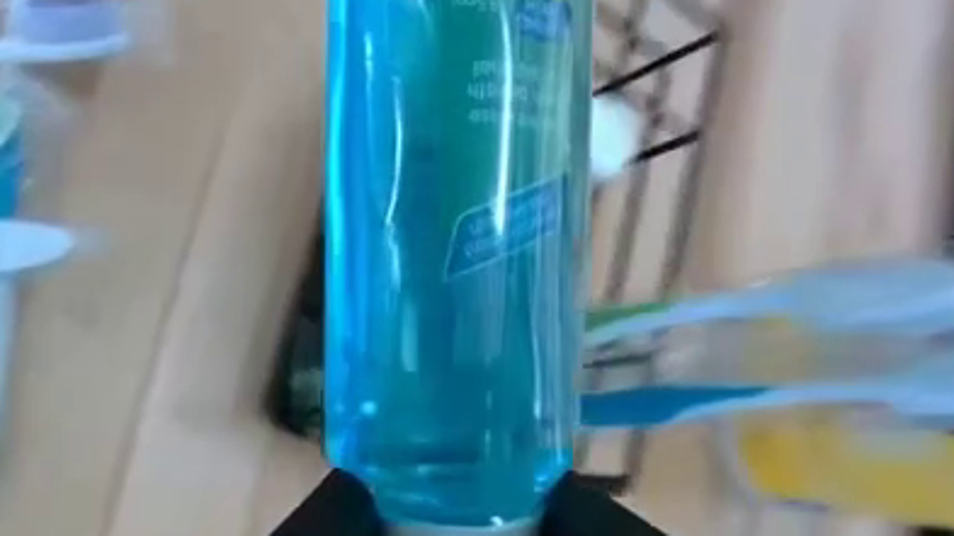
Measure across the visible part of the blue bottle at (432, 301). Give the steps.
Physical size ≈ 3.0 cm
Endpoints: (327, 301), (580, 303)
Size in pixels = √((580 - 327)² + (303 - 301)²) = 253 px
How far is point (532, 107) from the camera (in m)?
0.09
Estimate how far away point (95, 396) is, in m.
0.25
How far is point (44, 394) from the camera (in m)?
0.24
